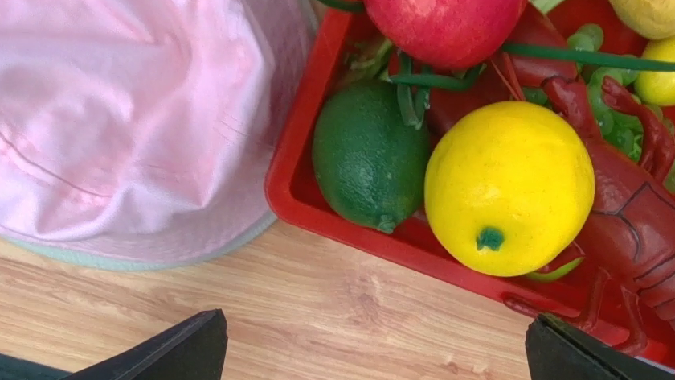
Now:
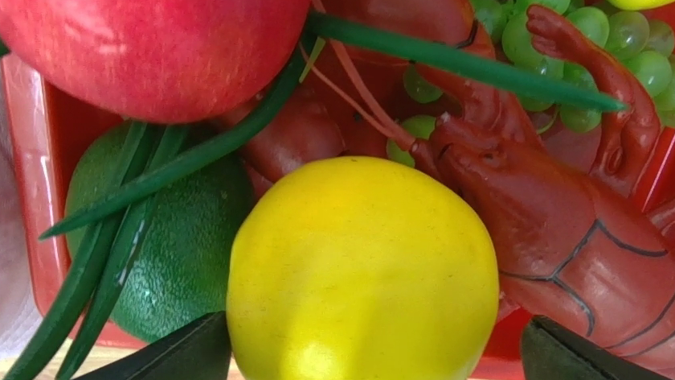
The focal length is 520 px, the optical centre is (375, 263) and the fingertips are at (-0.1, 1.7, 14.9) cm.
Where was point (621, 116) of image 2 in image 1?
[655, 138]
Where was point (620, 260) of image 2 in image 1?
[658, 208]
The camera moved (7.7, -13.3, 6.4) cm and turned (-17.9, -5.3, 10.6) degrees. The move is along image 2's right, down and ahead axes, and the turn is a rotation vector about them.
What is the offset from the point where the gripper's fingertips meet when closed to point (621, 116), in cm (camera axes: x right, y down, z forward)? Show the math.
Match in image 1: (655, 138)
Lens distortion: small
With the camera's turn undone = (655, 138) rotated by (17.9, 5.3, -10.6) degrees = (722, -139)
Shift in y = -139 - 116 = -255 px
Pixels from centre = -139 - 263 = -402 px
Depth = (focal length × move down - pixels from centre × move ahead) / shift = (520 × (-13.3) - (-402) × 6.4) / (-255) = (-6916 - (-2572.8)) / (-255) = -4343.2 / (-255) = 17.0 cm
Right of the camera = (x - centre x) × depth / focal length = (621 - 375) × 17.0 / 520 = 8.0 cm
Down from the camera = (y - centre y) × depth / focal length = (116 - 263) × 17.0 / 520 = -4.8 cm
Offset = (right, down, depth) - fingertips = (8.0, -4.8, 17.0) - (-0.1, 1.7, 14.9) = (8.1, -6.5, 2.1) cm
If I closed now, would that point be between the fingertips? no
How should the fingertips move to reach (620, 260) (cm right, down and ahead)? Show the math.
Match in image 1: (658, 208)
Lens distortion: small
With the camera's turn undone = (658, 208) rotated by (17.9, 5.3, -10.6) degrees = (725, -44)
Shift in y = -44 - 260 = -304 px
Pixels from centre = -44 - 263 = -307 px
Depth = (focal length × move down - pixels from centre × move ahead) / shift = (520 × (-13.3) - (-307) × 6.4) / (-304) = (-6916 - (-1964.8)) / (-304) = -4951.2 / (-304) = 16.3 cm
Right of the camera = (x - centre x) × depth / focal length = (620 - 375) × 16.3 / 520 = 7.7 cm
Down from the camera = (y - centre y) × depth / focal length = (260 - 263) × 16.3 / 520 = -0.1 cm
Offset = (right, down, depth) - fingertips = (7.7, -0.1, 16.3) - (-0.1, 1.7, 14.9) = (7.8, -1.8, 1.4) cm
If I closed now, would that point be between the fingertips? no
